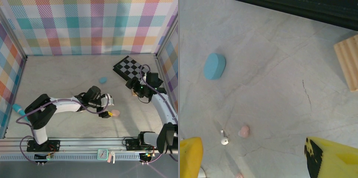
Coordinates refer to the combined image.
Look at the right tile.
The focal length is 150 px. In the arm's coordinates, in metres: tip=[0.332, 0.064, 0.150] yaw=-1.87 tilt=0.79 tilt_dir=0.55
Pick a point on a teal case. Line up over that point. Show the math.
Teal case: at (214, 66)
Where the gripper would land: (312, 116)
Error right in the image: about -0.183 m
Error up in the image: about 0.090 m
Image right, in the arm's axes = (cos(yaw), sin(yaw)) = (cos(-1.87), sin(-1.87)) = (-0.295, -0.956)
Image up, in the arm's axes = (-sin(yaw), cos(yaw)) = (0.956, -0.295)
Move = error right * image right + error up * image up = -0.183 * (-0.295, -0.956) + 0.090 * (0.956, -0.295) = (0.140, 0.148) m
Goal = tip + move = (0.332, 0.064) + (0.140, 0.148) = (0.472, 0.212) m
Distance to move = sqrt(0.140^2 + 0.148^2) = 0.204 m
Lined up already (within 0.02 m)? 0.204 >= 0.02, so no
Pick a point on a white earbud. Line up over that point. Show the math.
White earbud: at (223, 140)
Where the gripper would land: (312, 116)
Error right in the image: about -0.179 m
Error up in the image: about -0.064 m
Image right, in the arm's axes = (cos(yaw), sin(yaw)) = (cos(-1.87), sin(-1.87)) = (-0.295, -0.956)
Image up, in the arm's axes = (-sin(yaw), cos(yaw)) = (0.956, -0.295)
Move = error right * image right + error up * image up = -0.179 * (-0.295, -0.956) + (-0.064) * (0.956, -0.295) = (-0.008, 0.190) m
Goal = tip + move = (0.332, 0.064) + (-0.008, 0.190) = (0.324, 0.254) m
Distance to move = sqrt((-0.008)^2 + 0.190^2) = 0.190 m
Lined up already (within 0.02 m)? 0.190 >= 0.02, so no
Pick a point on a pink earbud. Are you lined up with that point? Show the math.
Pink earbud: at (244, 131)
Where the gripper would land: (312, 116)
Error right in the image: about -0.121 m
Error up in the image: about -0.035 m
Image right, in the arm's axes = (cos(yaw), sin(yaw)) = (cos(-1.87), sin(-1.87)) = (-0.295, -0.956)
Image up, in the arm's axes = (-sin(yaw), cos(yaw)) = (0.956, -0.295)
Move = error right * image right + error up * image up = -0.121 * (-0.295, -0.956) + (-0.035) * (0.956, -0.295) = (0.002, 0.126) m
Goal = tip + move = (0.332, 0.064) + (0.002, 0.126) = (0.334, 0.190) m
Distance to move = sqrt(0.002^2 + 0.126^2) = 0.126 m
Lined up (within 0.02 m)? 0.126 >= 0.02, so no
